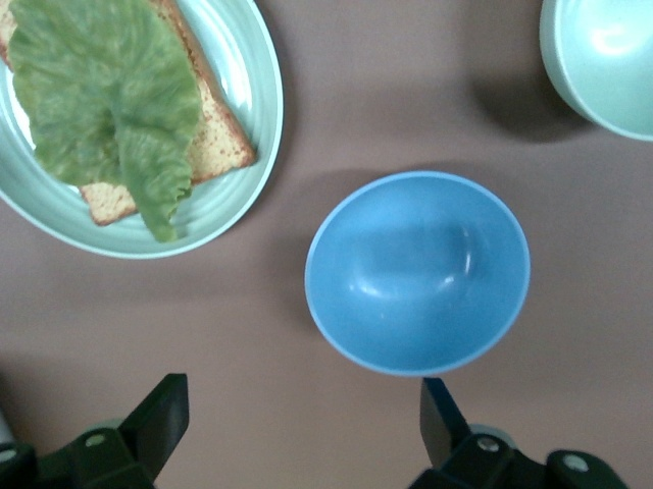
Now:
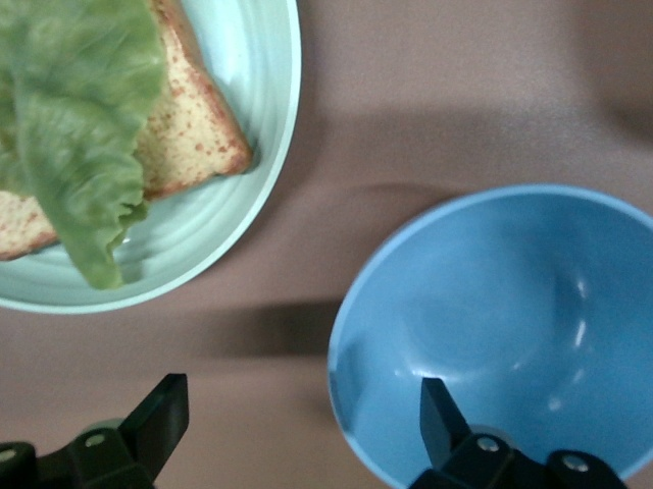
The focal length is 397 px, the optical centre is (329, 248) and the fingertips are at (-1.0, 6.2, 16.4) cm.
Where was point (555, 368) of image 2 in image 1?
[454, 287]
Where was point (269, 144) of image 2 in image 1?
[266, 146]
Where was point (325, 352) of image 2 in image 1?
[303, 276]
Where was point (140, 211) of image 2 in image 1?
[188, 192]
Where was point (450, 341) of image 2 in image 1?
[383, 268]
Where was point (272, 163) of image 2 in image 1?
[268, 158]
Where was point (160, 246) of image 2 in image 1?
[198, 214]
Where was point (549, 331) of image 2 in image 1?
[448, 262]
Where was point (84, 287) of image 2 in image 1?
[152, 241]
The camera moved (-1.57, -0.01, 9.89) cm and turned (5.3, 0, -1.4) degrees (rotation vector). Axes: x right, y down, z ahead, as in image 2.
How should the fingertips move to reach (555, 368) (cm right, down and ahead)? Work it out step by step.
Same point in image 1: (454, 287)
Lens distortion: small
Corrected for the turn = (454, 287) rotated by (-5.3, 0, 1.4) degrees = (454, 328)
Disparity in x = 454 − 555 = -101 px
Pixels from centre = 454 − 329 = 125 px
Depth = (focal length × move right − pixels from centre × move ahead) ÷ disparity = (397 × (-1.57) − 125 × 9.89) ÷ (-101) = (-623.29 − 1236.25) ÷ (-101) = -1859.54 ÷ (-101) = 18.4 cm
Right of the camera = (x − centre x) × depth ÷ focal length = (555 − 329) × 18.4 ÷ 397 = 10.5 cm
Down from the camera = (y − centre y) × depth ÷ focal length = (368 − 248) × 18.4 ÷ 397 = 5.6 cm
Offset = (right, down, depth) − fingertips = (10.5, 5.6, 18.4) − (-1.0, 6.2, 16.4) = (11.5, -0.6, 2.0) cm
If I closed now, would that point be between the fingertips? no
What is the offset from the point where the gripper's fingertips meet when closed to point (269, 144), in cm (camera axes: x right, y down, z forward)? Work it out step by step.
Same point in image 1: (266, 146)
Lens distortion: small
Corrected for the turn = (266, 146) rotated by (-5.3, 0, 1.4) degrees = (269, 183)
Disparity in y = 183 − 144 = 39 px
Pixels from centre = 183 − 248 = -65 px
Depth = (focal length × move down − pixels from centre × move ahead) ÷ disparity = (397 × (-0.01) − (-65) × 9.89) ÷ 39 = (-3.97 − (-642.85)) ÷ 39 = 638.88 ÷ 39 = 16.4 cm
Right of the camera = (x − centre x) × depth ÷ focal length = (269 − 329) × 16.4 ÷ 397 = -2.5 cm
Down from the camera = (y − centre y) × depth ÷ focal length = (144 − 248) × 16.4 ÷ 397 = -4.3 cm
Offset = (right, down, depth) − fingertips = (-2.5, -4.3, 16.4) − (-1.0, 6.2, 16.4) = (-1.5, -10.5, 0.0) cm
If I closed now, would that point be between the fingertips? no
